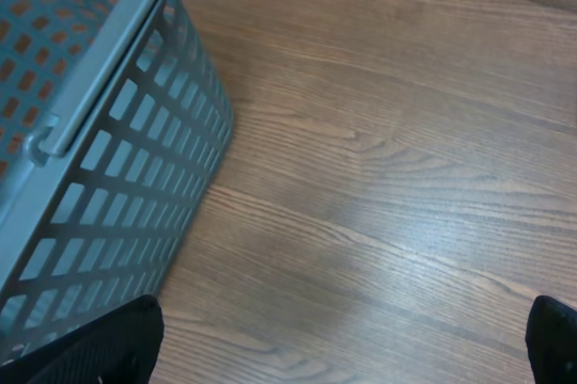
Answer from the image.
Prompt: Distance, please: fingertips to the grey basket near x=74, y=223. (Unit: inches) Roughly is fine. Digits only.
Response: 8

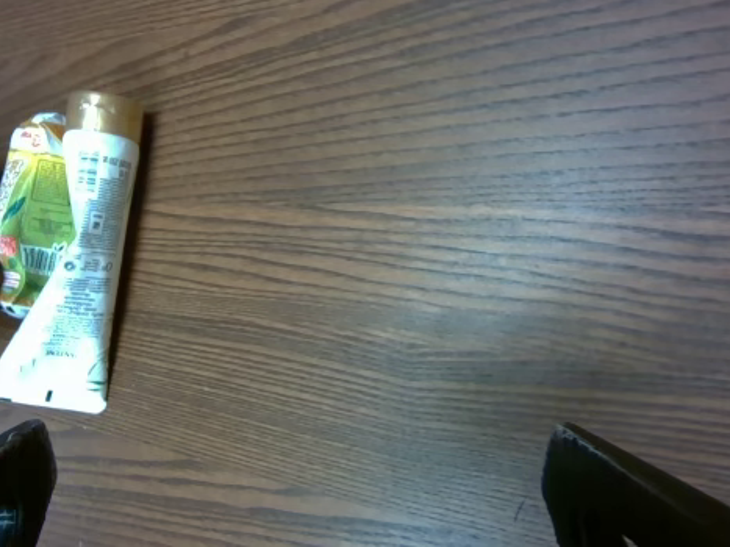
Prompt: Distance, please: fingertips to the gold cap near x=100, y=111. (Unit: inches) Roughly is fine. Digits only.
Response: 11

